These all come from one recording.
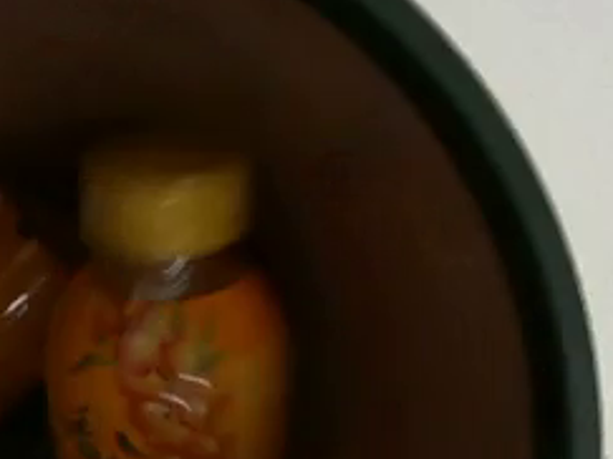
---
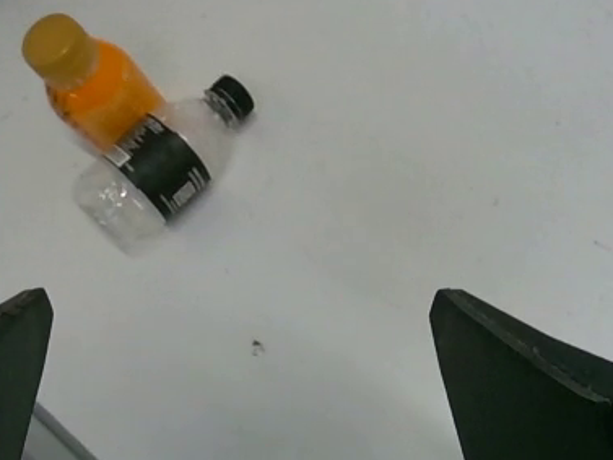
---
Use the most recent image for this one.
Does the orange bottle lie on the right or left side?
left

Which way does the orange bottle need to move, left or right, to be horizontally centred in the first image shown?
right

